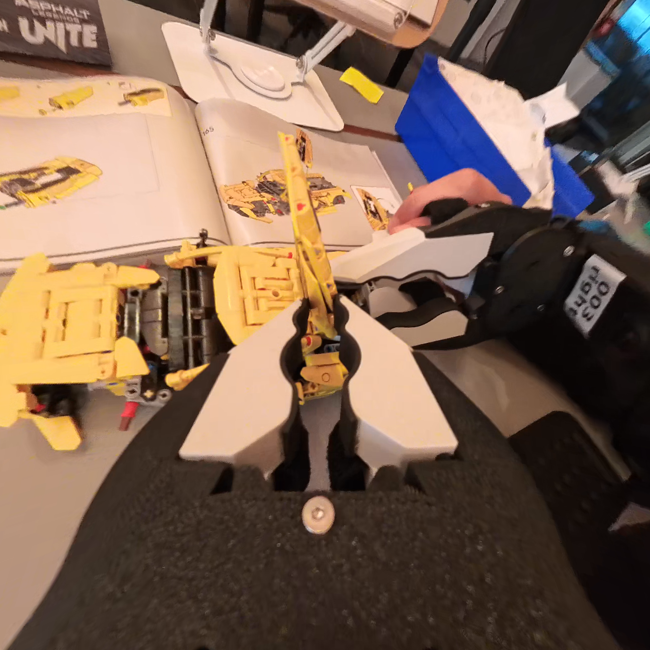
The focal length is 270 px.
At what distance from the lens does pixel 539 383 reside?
1.145 ft

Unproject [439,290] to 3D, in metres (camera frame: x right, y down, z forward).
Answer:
(0.084, -0.025, 0.199)

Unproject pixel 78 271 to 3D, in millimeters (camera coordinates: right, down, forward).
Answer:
(-142, -31, 157)

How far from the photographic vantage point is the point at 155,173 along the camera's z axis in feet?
0.741

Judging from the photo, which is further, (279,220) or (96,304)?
(279,220)

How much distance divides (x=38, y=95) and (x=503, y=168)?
484 millimetres

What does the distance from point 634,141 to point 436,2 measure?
717.4 cm

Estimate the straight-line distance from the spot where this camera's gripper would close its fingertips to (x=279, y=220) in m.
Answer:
0.157

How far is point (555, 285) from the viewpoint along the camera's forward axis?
0.175 m

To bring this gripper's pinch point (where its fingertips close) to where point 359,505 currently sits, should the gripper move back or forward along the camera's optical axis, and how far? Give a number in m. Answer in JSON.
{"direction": "back", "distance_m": 0.102}

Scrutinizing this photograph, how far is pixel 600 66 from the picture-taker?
329.9 cm

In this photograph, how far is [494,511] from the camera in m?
0.054

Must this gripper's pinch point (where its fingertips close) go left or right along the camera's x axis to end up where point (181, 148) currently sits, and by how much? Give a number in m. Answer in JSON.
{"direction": "left", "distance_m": 0.129}

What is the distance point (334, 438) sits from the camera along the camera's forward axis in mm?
214

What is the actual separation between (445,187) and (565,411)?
0.318 meters

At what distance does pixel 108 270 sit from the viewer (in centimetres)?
16.2

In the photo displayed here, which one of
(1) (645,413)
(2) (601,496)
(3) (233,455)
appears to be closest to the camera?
(3) (233,455)

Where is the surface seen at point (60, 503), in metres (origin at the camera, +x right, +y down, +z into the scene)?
(-0.139, 0.094, 0.143)

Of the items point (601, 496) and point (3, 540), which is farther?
point (601, 496)

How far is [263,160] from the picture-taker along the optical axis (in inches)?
11.70

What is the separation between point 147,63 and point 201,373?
1.383 ft

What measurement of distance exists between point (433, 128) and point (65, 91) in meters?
0.447

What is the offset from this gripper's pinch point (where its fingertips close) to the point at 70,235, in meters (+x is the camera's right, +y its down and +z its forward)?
(-0.182, -0.050, 0.042)

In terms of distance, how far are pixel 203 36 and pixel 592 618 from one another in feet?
1.766

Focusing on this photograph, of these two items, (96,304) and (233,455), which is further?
(96,304)

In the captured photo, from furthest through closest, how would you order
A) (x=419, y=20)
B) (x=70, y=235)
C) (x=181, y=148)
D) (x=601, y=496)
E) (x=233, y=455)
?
(x=419, y=20) → (x=601, y=496) → (x=181, y=148) → (x=70, y=235) → (x=233, y=455)

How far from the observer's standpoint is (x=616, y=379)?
0.978ft
